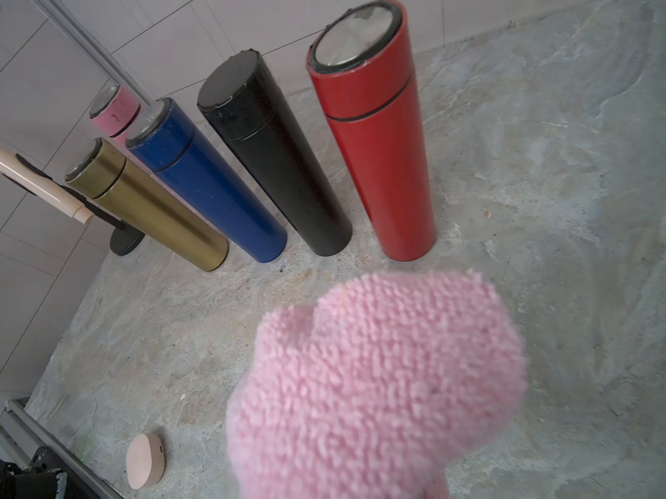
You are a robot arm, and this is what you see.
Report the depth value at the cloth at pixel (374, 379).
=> Approximately 4.9 centimetres
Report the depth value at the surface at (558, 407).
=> Approximately 23.8 centimetres
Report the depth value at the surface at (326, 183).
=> Approximately 32.0 centimetres
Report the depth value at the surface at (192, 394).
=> Approximately 37.1 centimetres
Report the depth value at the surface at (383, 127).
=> Approximately 19.7 centimetres
